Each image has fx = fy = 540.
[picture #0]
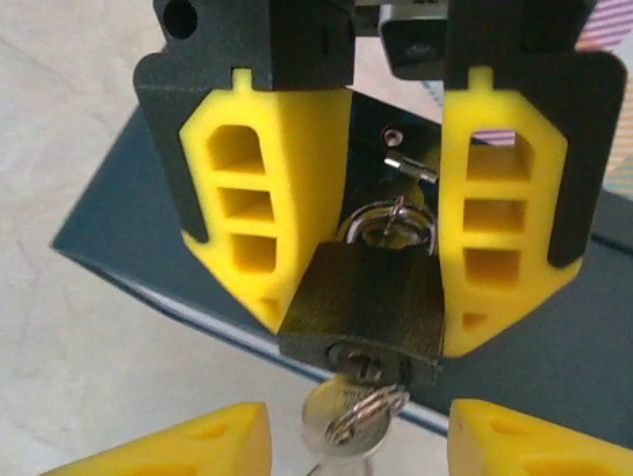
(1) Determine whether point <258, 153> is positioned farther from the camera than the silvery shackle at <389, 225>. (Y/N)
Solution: N.
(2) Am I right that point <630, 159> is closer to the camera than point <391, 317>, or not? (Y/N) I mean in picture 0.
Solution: N.
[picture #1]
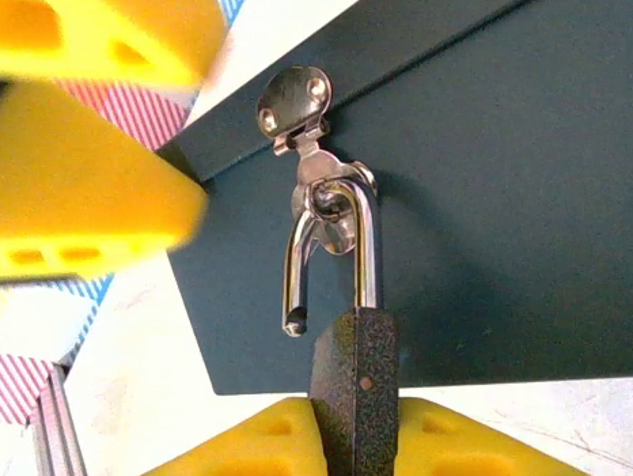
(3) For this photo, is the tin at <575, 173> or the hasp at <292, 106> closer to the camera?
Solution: The tin.
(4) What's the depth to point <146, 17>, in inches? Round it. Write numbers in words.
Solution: Three inches.
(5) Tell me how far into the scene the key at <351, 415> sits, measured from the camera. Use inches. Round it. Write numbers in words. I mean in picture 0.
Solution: Four inches.
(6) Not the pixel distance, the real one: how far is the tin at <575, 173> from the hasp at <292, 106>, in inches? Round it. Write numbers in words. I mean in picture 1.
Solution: Two inches.
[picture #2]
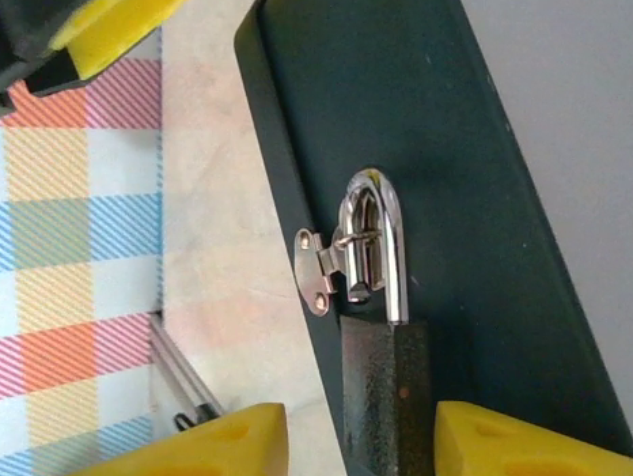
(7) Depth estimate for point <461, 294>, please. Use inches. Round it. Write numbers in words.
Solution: Four inches.
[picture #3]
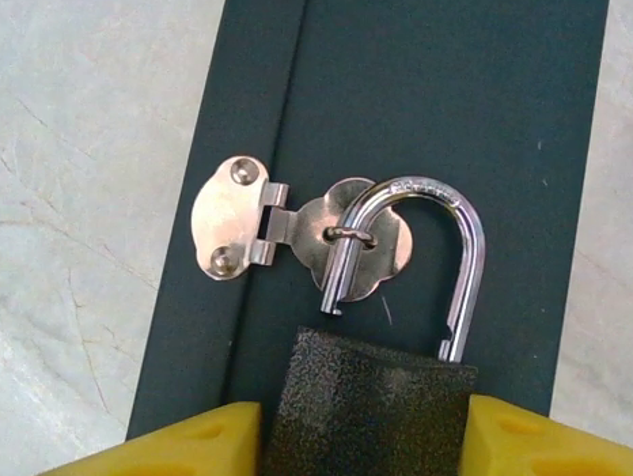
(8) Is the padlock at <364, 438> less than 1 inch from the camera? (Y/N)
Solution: N.
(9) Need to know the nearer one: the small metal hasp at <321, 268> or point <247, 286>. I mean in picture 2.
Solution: The small metal hasp at <321, 268>.
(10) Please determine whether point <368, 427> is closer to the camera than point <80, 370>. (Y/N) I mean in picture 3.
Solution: Y.
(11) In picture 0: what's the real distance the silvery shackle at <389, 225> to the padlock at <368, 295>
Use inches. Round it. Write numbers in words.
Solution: One inch.
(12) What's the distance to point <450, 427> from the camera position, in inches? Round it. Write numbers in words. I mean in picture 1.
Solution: Three inches.
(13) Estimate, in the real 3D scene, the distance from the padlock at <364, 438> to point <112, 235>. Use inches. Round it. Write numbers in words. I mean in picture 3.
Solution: Seven inches.
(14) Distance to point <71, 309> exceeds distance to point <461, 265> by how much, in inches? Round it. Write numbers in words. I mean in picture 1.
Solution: Twenty-two inches.
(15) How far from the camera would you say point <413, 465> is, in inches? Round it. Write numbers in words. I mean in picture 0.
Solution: Thirteen inches.
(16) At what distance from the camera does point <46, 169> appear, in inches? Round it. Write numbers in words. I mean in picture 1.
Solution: Five inches.
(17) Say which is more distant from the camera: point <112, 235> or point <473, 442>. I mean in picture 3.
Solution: Point <112, 235>.
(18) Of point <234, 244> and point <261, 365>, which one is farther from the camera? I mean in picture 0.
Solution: Point <261, 365>.
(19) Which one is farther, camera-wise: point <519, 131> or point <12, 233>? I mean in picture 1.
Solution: Point <12, 233>.
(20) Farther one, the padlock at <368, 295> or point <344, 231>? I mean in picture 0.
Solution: Point <344, 231>.
